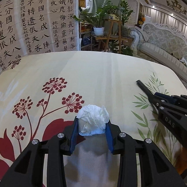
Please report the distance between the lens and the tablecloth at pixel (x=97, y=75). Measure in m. approx. 0.203 m
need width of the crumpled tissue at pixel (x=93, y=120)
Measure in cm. approx. 3.7 cm
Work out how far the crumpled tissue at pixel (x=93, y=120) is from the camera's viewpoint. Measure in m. approx. 0.097 m
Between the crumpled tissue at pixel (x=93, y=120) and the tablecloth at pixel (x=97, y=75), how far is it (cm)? approx. 13.2 cm
